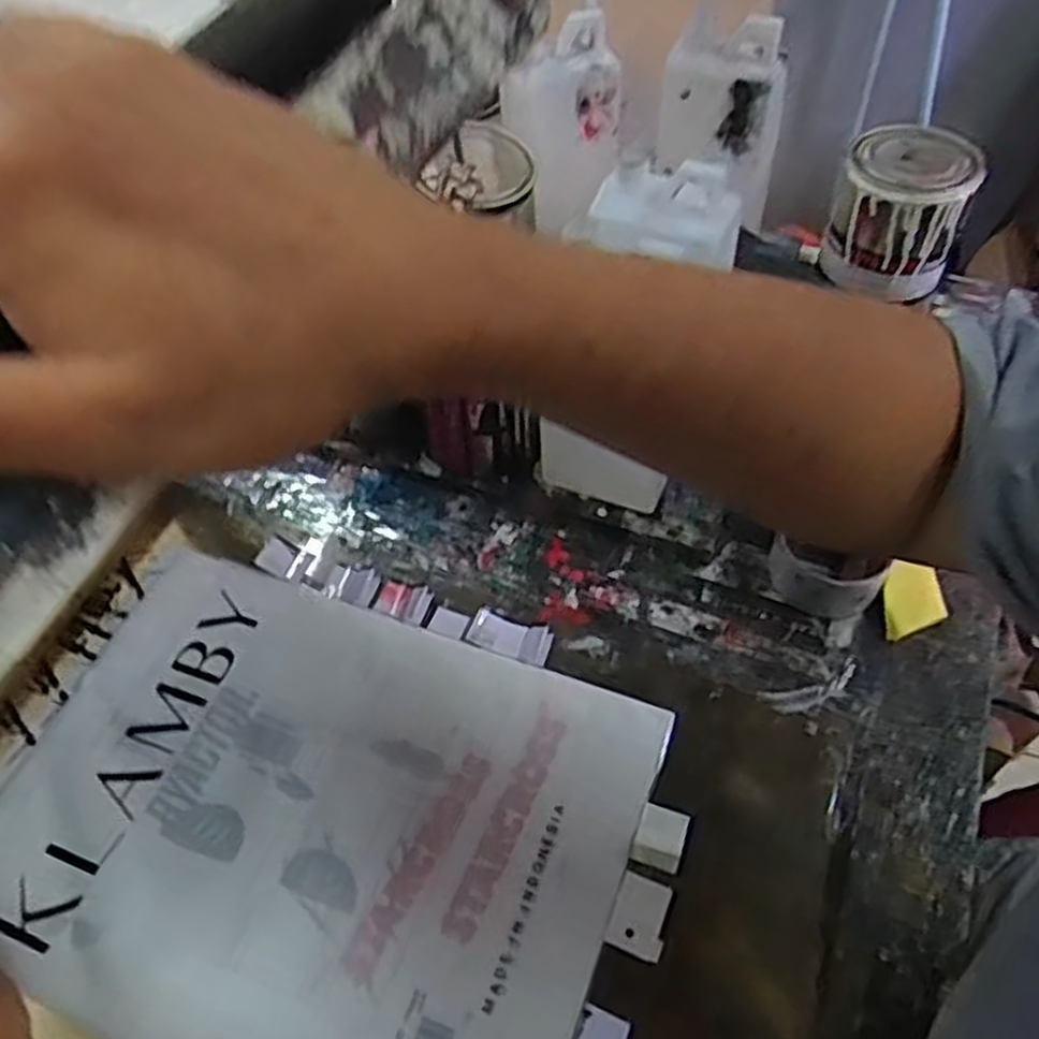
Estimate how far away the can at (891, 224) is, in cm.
74.4
